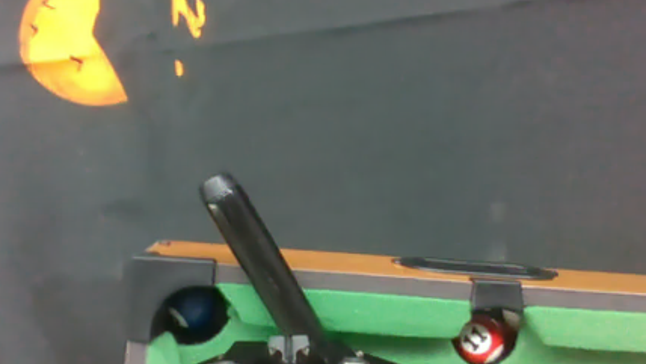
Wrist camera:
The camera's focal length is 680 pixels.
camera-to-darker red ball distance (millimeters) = 347
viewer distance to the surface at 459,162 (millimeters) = 398
